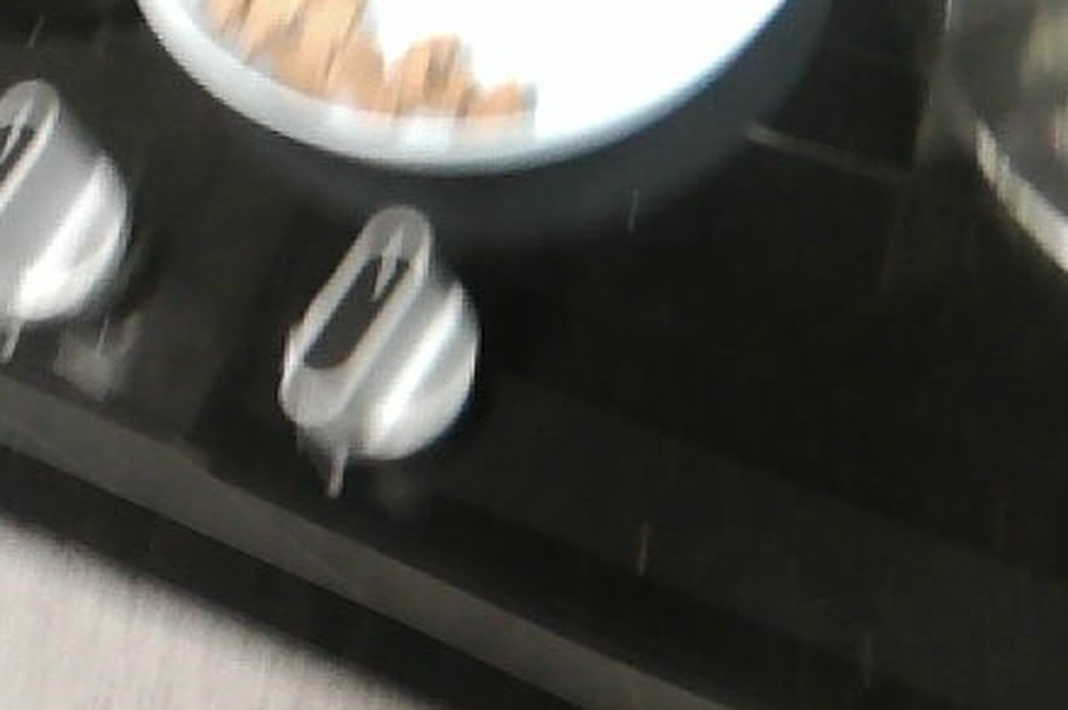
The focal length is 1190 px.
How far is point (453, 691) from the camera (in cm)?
26.7
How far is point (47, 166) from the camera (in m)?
0.277
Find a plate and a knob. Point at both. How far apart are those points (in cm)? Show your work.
Plate: at (606, 47), depth ≈ 30.5 cm
Knob: at (383, 348), depth ≈ 25.3 cm
Difference across the image ≈ 9.7 cm
Depth difference = 30.5 − 25.3 = 5.2 cm
Total distance = √(difference across the image² + depth difference²) = √(9.7² + 5.2²) = 11.0 cm
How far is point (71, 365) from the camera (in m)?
0.304
